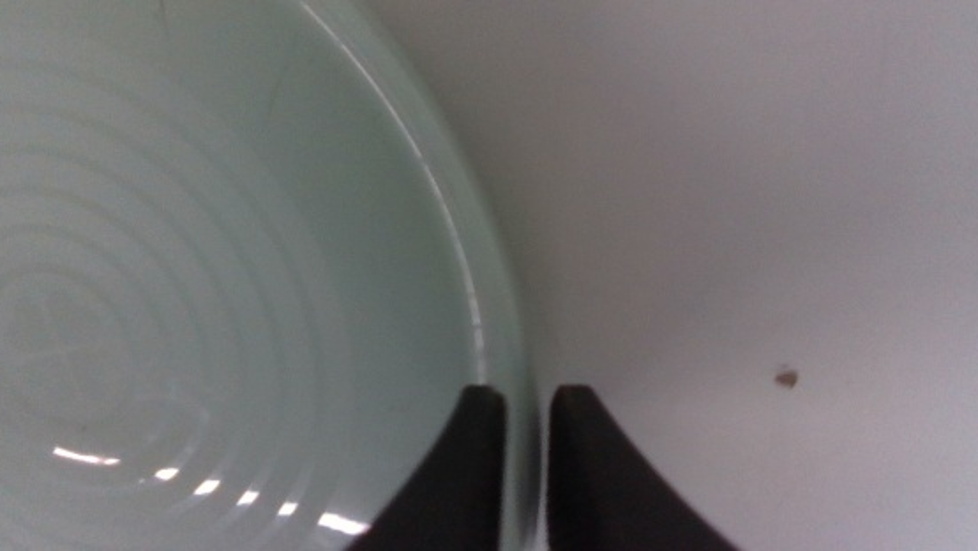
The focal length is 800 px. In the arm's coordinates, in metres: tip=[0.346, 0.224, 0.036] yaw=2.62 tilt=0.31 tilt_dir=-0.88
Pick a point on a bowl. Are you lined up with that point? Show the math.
Bowl: at (184, 233)
Spot straight below the gripper: (566, 365)
Error right in the image ≈ -0.064 m
Error up in the image ≈ 0.025 m
Image right, in the arm's axes = (cos(yaw), sin(yaw)) = (cos(2.62), sin(2.62)) = (-0.867, 0.498)
Image up, in the arm's axes = (-sin(yaw), cos(yaw)) = (-0.498, -0.867)
Move = error right × image right + error up × image up = -0.064 × (-0.867, 0.498) + 0.025 × (-0.498, -0.867) = (0.043, -0.054) m
Target = tip + move = (0.346, 0.224) + (0.043, -0.054) = (0.389, 0.170) m
Length of the move = √(0.043² + (-0.054)²) = 0.069 m
Lined up (within 0.02 m)? 0.069 ≥ 0.02, so no
